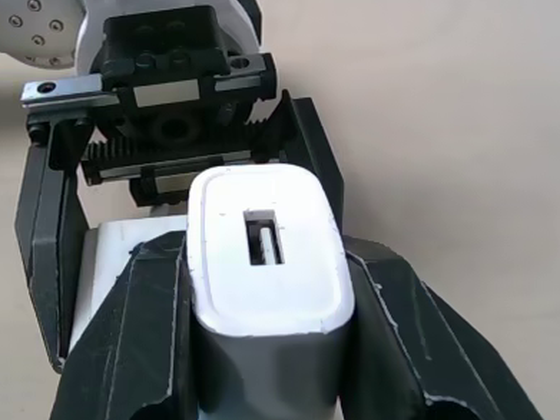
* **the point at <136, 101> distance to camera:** 6 in
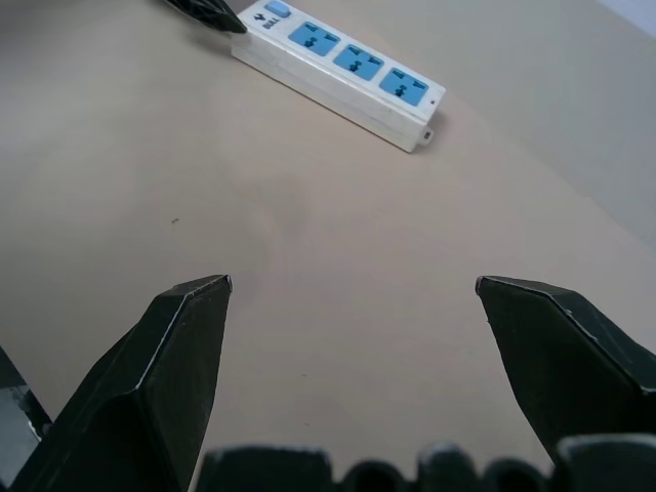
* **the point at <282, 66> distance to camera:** 13 in
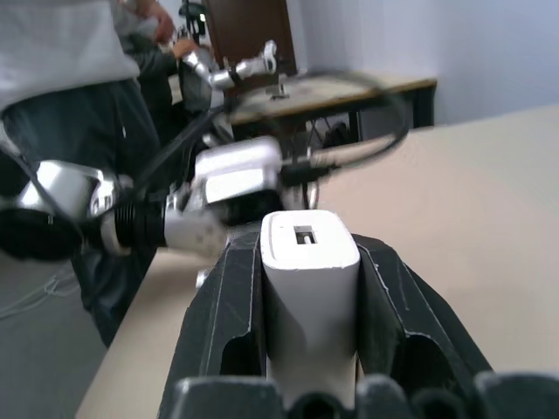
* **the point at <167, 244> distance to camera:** 12 in
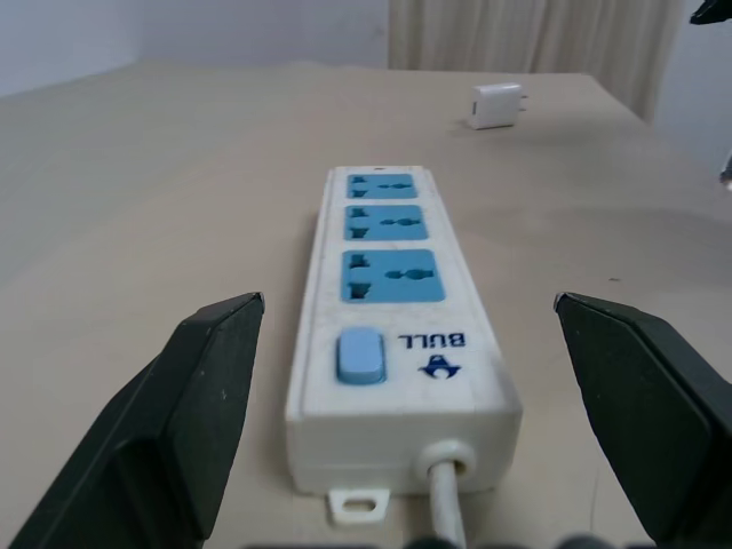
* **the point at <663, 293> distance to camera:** 8 in
